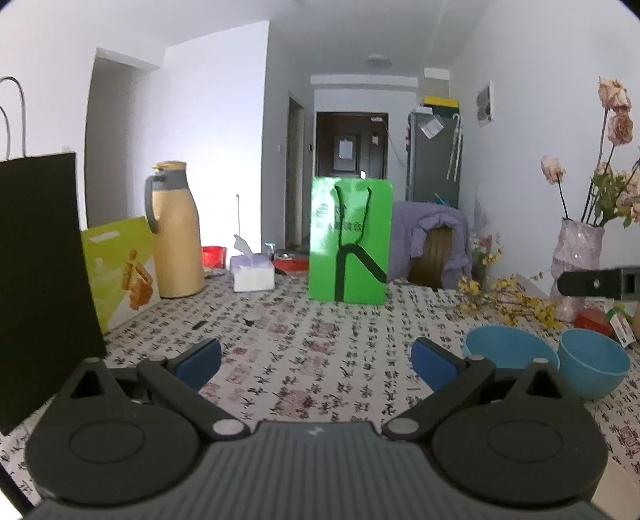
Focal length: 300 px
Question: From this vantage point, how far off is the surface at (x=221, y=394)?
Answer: Maybe 37.9 cm.

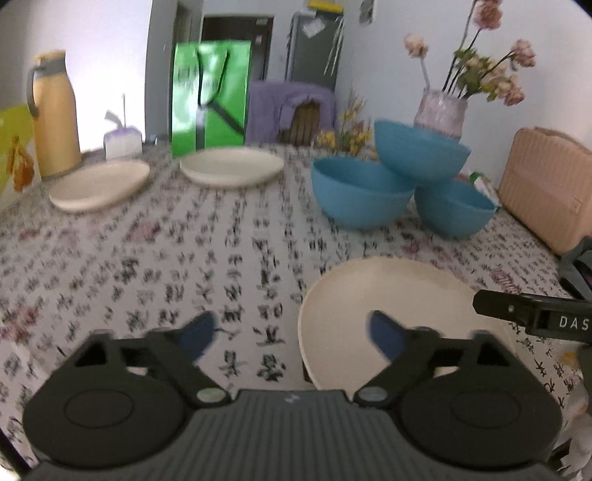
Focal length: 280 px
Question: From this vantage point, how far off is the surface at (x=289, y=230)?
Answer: Maybe 38.0 cm.

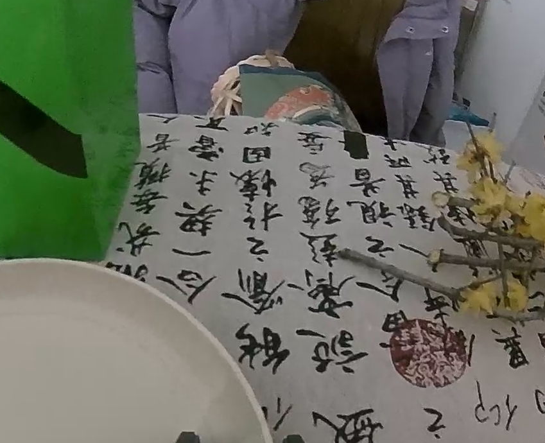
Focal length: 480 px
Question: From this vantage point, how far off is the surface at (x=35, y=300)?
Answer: Maybe 17.9 cm.

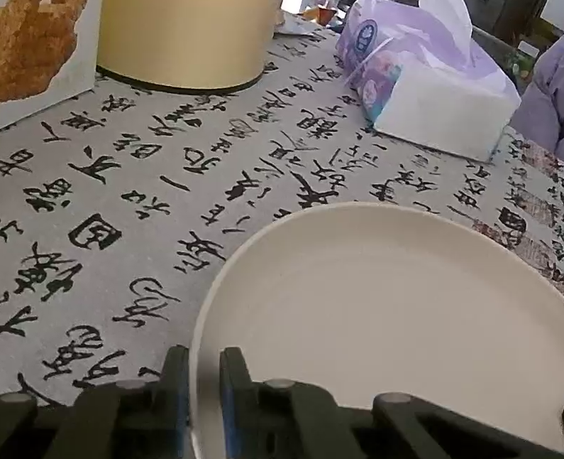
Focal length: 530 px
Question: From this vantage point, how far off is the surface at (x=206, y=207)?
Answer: Maybe 25.8 cm.

